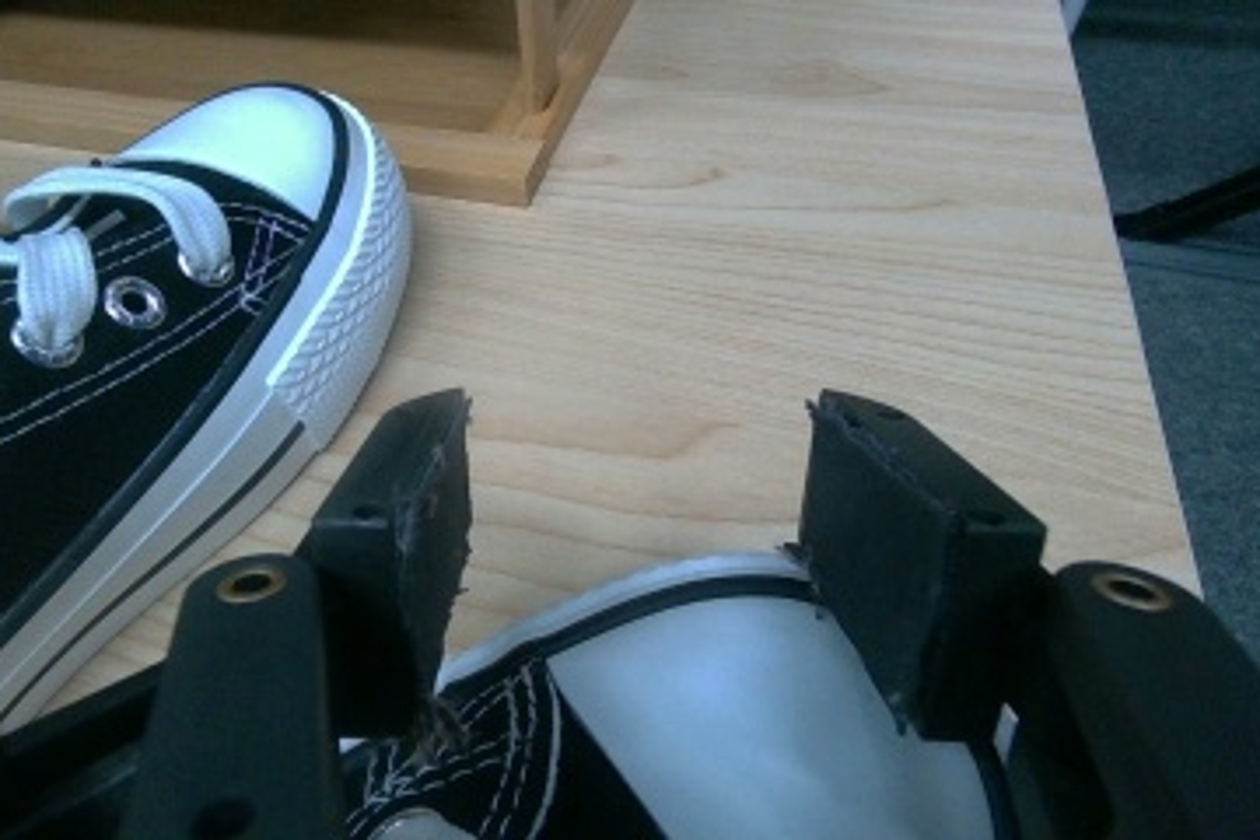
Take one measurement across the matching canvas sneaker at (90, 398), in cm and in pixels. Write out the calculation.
Physical size ≈ 8.3 cm
Edges: (6, 203), (170, 582)
Apparent size = √((170 - 6)² + (582 - 203)²) = 413 px
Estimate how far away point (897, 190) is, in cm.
22.2
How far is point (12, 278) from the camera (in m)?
0.121
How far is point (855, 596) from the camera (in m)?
0.087
